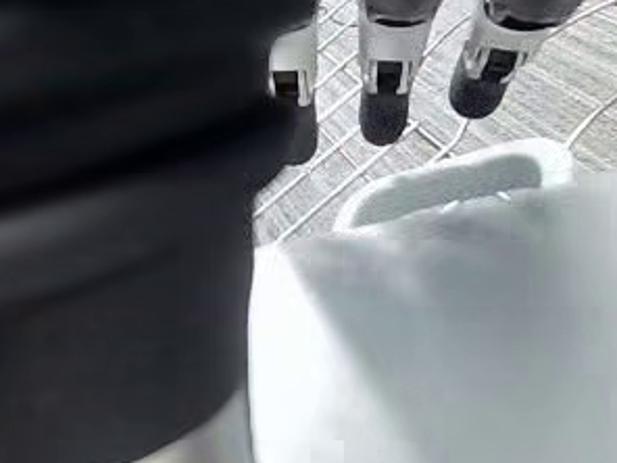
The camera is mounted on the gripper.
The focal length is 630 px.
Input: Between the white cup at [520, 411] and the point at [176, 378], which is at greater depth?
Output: the white cup at [520, 411]
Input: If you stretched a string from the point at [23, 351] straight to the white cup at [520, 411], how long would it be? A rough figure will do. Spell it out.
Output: three inches
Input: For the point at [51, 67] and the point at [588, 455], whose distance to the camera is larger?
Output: the point at [588, 455]
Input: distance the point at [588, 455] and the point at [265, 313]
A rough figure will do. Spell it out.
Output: two inches
